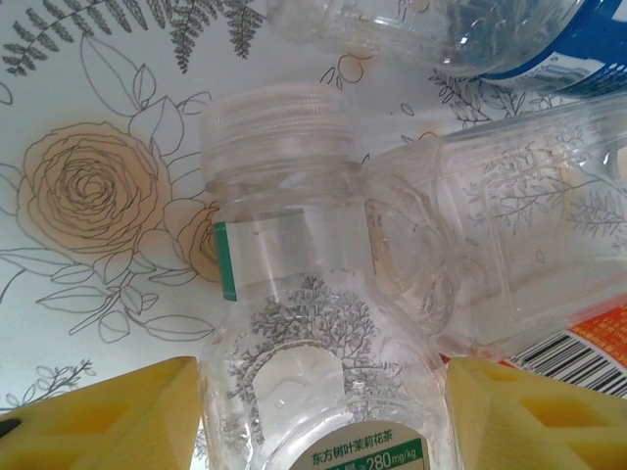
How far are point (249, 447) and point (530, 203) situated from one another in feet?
0.456

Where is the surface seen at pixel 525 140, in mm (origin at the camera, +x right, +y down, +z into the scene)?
(84, -38, 153)

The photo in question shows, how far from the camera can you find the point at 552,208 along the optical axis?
0.158 m

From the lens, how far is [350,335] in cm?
8.4

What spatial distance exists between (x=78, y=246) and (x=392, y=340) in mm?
93

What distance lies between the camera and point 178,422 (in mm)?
76

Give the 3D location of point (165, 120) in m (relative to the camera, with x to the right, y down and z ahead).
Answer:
(-0.047, -0.035, 0.117)

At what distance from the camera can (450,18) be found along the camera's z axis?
14.1 centimetres

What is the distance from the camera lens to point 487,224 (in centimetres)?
14.7

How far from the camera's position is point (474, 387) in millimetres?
76

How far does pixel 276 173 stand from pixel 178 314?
2.32 inches

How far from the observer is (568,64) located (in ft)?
0.344

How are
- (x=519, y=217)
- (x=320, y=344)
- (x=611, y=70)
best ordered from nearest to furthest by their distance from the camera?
1. (x=320, y=344)
2. (x=611, y=70)
3. (x=519, y=217)

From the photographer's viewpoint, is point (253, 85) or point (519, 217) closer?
point (253, 85)

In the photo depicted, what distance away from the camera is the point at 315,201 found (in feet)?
0.301

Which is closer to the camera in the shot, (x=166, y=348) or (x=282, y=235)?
(x=282, y=235)

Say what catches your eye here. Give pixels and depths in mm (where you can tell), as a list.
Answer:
- clear bottle (313, 323)
- blue-labelled bottle (577, 39): 98 mm

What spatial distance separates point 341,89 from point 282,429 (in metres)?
0.106
